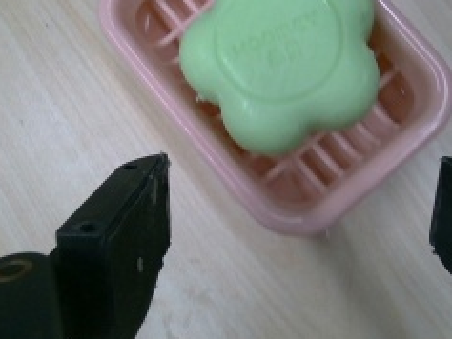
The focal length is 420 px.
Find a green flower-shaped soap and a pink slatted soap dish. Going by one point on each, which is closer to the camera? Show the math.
Green flower-shaped soap: at (281, 52), depth ≈ 12.5 cm
Pink slatted soap dish: at (420, 84), depth ≈ 14.8 cm
Comparison: 12.5 < 14.8
Closer: green flower-shaped soap
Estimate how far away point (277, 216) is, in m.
0.141
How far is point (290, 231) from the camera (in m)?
0.141
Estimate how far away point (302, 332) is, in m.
0.167
